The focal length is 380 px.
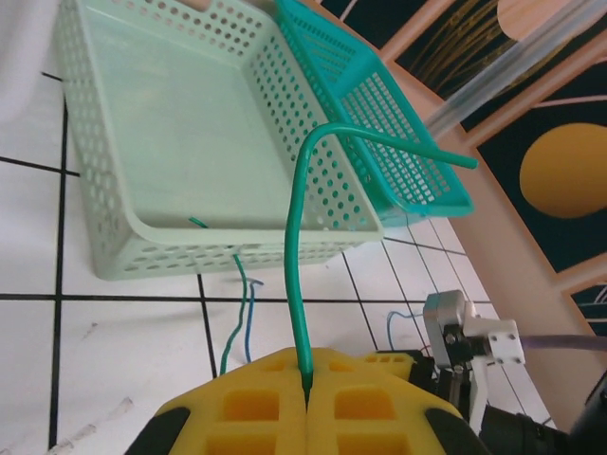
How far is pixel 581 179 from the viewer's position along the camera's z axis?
2.199 feet

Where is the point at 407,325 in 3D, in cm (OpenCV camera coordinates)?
(13.2, 12.0, 46.9)

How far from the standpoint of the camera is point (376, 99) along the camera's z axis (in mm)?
655

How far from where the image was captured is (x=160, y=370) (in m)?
0.247

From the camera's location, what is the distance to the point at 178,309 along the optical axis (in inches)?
10.99

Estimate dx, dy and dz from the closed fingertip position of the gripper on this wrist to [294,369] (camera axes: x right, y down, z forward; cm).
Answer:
(-0.3, -0.5, -1.5)

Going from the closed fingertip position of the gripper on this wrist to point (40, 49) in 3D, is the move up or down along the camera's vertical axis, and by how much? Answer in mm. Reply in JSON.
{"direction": "up", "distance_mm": 124}

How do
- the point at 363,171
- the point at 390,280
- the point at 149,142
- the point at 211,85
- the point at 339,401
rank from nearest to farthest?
the point at 339,401 → the point at 149,142 → the point at 363,171 → the point at 211,85 → the point at 390,280

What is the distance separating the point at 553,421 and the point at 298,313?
778 millimetres

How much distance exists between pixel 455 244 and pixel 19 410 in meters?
0.703

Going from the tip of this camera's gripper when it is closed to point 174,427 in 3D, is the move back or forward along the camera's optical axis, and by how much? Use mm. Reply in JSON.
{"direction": "back", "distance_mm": 34}

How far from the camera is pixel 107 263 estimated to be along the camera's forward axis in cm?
23.8

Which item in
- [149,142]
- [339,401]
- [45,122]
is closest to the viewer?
[339,401]

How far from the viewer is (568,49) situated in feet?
2.341

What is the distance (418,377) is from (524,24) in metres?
0.747

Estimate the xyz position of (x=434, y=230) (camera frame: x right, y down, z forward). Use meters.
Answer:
(0.247, 0.002, 0.696)

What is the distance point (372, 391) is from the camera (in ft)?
0.235

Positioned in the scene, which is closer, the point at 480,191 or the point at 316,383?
the point at 316,383

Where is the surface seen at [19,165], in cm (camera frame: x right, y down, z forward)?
(-19.5, -4.4, 25.7)

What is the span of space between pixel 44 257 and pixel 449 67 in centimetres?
77.8

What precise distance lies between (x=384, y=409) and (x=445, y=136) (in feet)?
2.944

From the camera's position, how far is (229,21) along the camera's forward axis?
0.463 m

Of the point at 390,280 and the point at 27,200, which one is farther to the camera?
the point at 390,280

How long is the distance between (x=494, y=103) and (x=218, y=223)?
721 millimetres

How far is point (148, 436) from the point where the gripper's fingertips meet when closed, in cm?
4.4

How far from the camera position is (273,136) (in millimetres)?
481

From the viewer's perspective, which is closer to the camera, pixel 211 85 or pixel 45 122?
pixel 45 122
